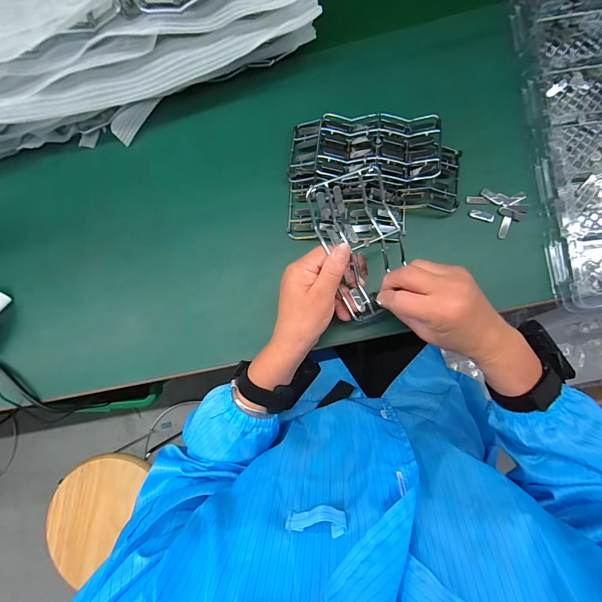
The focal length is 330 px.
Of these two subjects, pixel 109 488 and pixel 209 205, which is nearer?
pixel 209 205

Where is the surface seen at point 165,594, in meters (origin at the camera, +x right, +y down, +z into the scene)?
(-0.080, 0.174, 0.194)

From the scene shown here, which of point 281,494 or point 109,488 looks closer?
point 281,494

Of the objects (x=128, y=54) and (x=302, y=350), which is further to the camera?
(x=128, y=54)

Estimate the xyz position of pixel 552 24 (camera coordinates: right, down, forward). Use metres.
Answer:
(0.320, -0.351, 0.413)

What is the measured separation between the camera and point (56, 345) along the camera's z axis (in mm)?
477

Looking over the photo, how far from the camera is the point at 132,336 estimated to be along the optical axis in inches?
18.05

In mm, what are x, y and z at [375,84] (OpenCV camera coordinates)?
(102, -294, 447)

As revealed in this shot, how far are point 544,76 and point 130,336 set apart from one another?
24.88 inches

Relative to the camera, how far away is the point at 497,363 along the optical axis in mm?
319

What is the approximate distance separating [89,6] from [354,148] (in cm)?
31.1

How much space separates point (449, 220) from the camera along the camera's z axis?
424 mm

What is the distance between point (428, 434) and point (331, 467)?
0.433ft

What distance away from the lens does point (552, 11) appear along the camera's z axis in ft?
1.33

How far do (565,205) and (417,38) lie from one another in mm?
286

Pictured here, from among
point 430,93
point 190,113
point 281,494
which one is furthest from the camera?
point 190,113

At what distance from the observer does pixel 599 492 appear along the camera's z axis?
27.8 centimetres

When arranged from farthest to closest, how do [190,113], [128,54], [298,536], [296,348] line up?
[190,113], [128,54], [296,348], [298,536]

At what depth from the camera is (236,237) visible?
1.490ft

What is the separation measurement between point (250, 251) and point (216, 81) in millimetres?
246

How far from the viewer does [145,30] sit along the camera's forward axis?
0.37 m

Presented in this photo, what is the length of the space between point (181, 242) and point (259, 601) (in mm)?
406

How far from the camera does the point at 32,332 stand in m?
0.48
